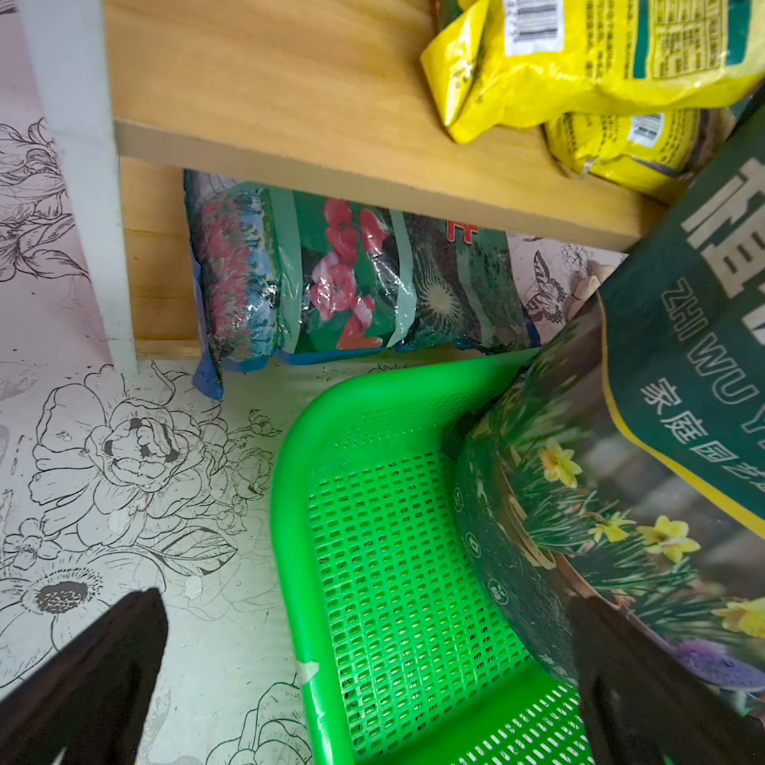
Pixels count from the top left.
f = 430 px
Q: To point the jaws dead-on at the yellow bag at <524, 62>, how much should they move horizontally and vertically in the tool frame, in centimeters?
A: 4.7 centimeters right / 10.8 centimeters up
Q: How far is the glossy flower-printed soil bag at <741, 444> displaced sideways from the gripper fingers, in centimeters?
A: 12.7 centimeters right
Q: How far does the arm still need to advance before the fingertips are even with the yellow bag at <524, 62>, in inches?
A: roughly 3.6 inches
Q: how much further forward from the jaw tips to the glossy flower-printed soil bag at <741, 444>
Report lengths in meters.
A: roughly 0.057 meters
